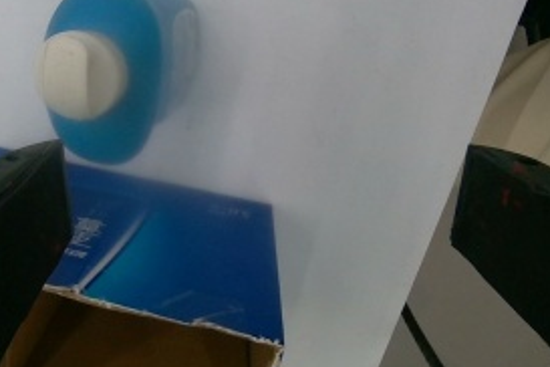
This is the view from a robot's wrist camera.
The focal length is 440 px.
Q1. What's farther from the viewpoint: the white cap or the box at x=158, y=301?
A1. the box

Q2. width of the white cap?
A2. approximately 3.2 cm

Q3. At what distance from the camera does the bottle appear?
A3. approximately 17.0 cm

